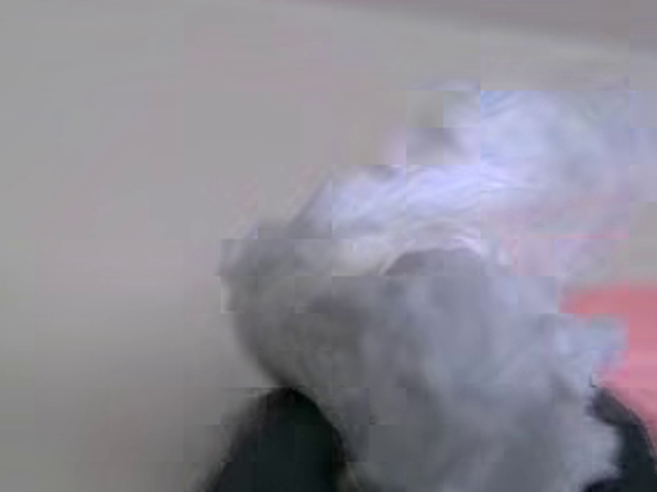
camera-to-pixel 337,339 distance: 0.074 metres
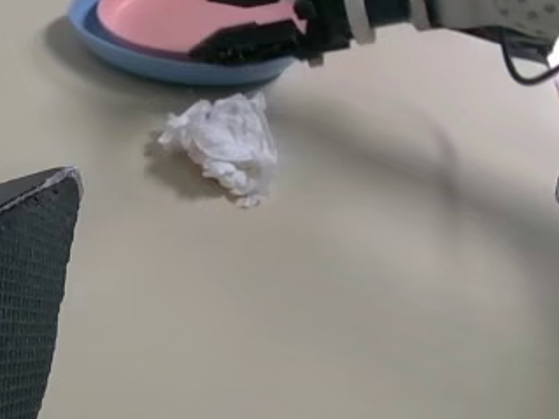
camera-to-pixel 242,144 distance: 0.388 metres
